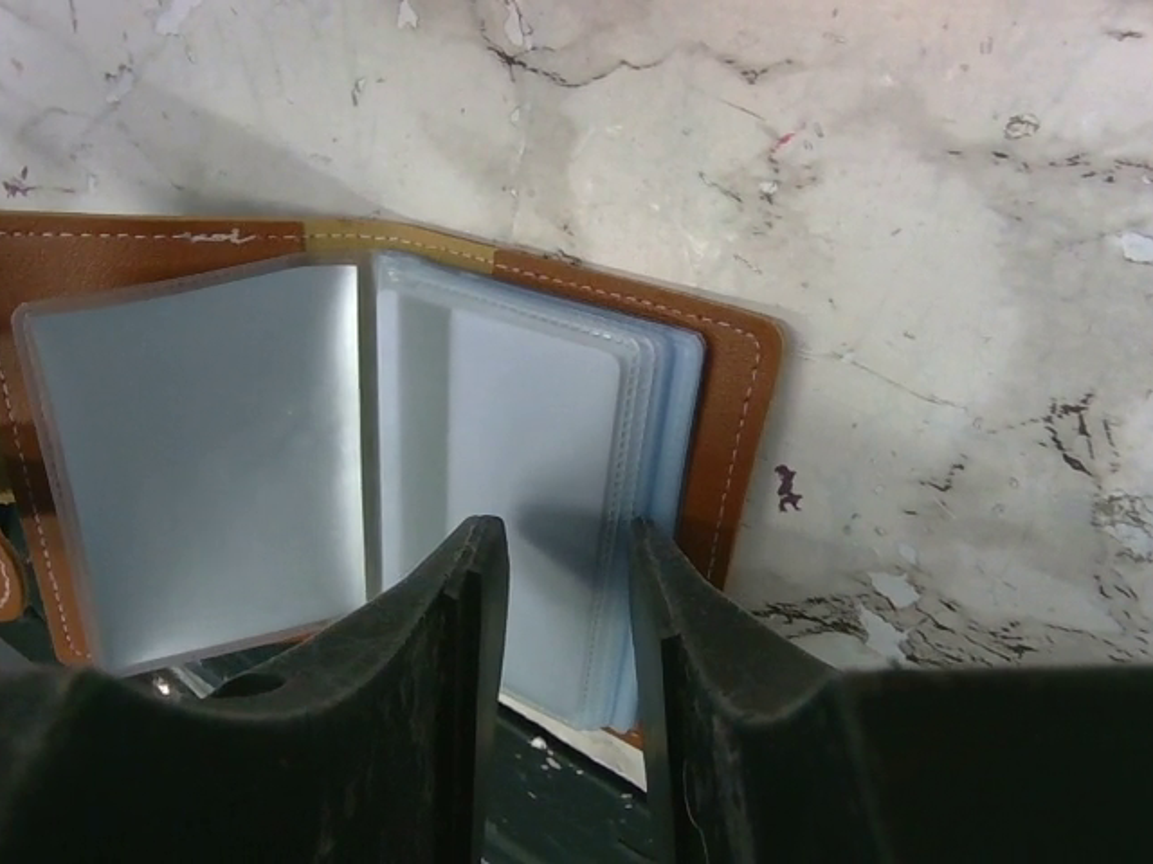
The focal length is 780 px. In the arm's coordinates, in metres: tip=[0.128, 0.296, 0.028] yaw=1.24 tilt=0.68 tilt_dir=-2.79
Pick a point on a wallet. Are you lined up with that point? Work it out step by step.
Wallet: pixel (35, 260)
Going straight down, the gripper lands at: (577, 526)
Offset right in the picture: about -0.083 m
Offset up in the picture: about 0.053 m
Picture right, in the arm's axes = (cos(yaw), sin(yaw)) = (cos(1.24), sin(1.24)) = (0.325, 0.946)
Picture up, in the arm's axes = (-sin(yaw), cos(yaw)) = (-0.946, 0.325)
Move = offset right * picture right + offset up * picture up = -0.083 * (0.325, 0.946) + 0.053 * (-0.946, 0.325) = (-0.077, -0.061) m
New position = tip + move = (0.128, 0.296) + (-0.077, -0.061) = (0.051, 0.235) m
Distance to move = sqrt((-0.077)^2 + (-0.061)^2) = 0.098 m
Lined up (within 0.02 m)? 0.098 >= 0.02, so no
